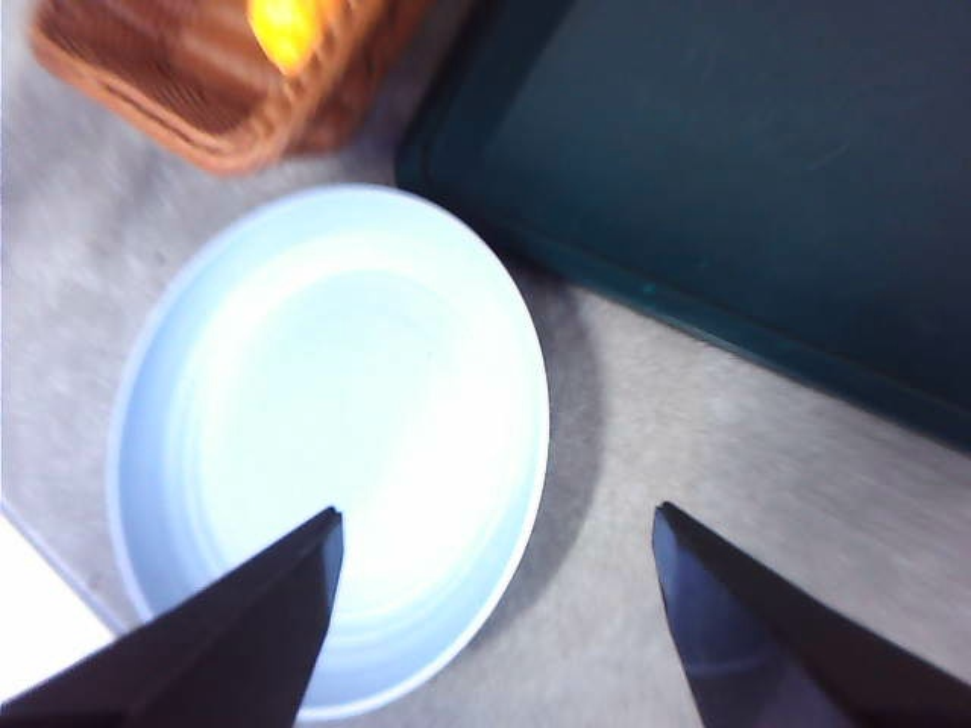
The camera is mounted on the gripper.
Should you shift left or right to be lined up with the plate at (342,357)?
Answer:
Left, I think.
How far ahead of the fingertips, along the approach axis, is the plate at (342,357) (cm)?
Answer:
17.0 cm forward.
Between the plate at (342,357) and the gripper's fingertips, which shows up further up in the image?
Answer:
The plate at (342,357) is further up in the image.
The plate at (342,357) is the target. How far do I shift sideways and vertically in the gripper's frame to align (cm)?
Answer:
Move the gripper 6.7 cm left and 3.2 cm down.
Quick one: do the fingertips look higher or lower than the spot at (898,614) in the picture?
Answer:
The fingertips are higher in the picture.
